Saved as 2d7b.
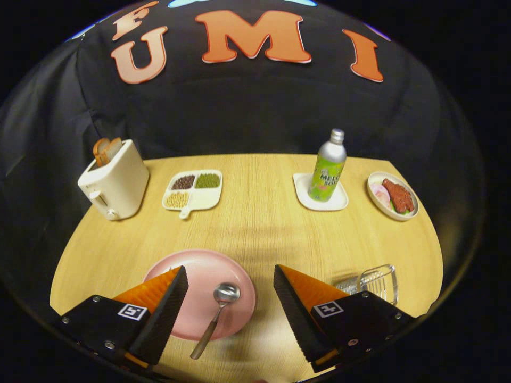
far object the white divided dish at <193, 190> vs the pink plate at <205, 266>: The white divided dish
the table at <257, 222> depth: 38 centimeters
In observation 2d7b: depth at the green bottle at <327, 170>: 34 centimeters
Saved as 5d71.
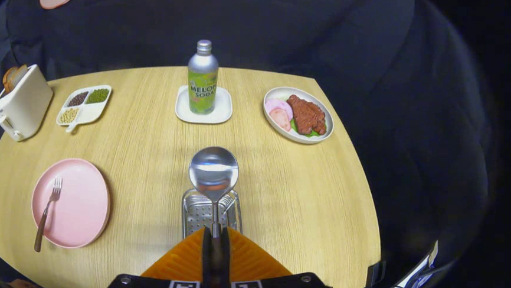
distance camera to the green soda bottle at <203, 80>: 35 centimeters
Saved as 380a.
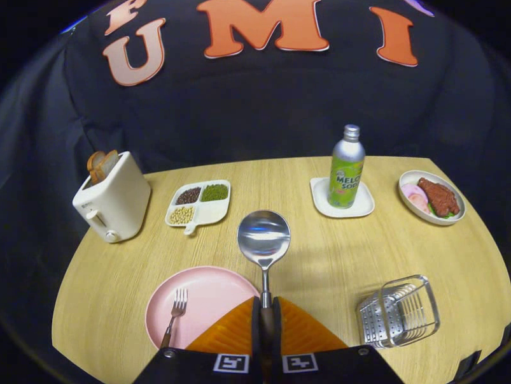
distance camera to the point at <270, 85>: 54 centimeters
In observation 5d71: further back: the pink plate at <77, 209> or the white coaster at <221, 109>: The white coaster
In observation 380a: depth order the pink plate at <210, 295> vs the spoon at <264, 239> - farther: The pink plate
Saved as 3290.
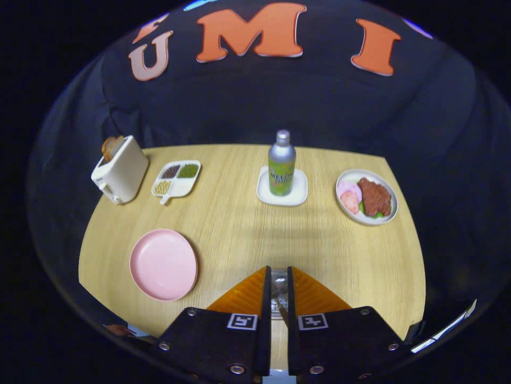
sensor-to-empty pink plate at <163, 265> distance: 35 centimeters
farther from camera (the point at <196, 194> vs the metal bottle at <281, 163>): The point at <196, 194>
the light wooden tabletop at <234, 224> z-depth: 42 centimeters
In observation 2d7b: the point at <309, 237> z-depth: 34 centimeters
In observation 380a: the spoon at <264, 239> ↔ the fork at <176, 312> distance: 27 centimeters
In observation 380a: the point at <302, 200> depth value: 47 centimeters
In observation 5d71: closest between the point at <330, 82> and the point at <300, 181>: The point at <300, 181>
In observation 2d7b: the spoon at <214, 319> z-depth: 21 centimeters
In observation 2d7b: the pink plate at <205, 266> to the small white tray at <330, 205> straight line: 33 centimeters
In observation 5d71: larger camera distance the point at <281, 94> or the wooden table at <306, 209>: The point at <281, 94>
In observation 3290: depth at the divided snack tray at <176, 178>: 53 centimeters
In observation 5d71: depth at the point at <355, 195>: 40 centimeters
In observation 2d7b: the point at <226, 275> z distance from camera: 27 centimeters
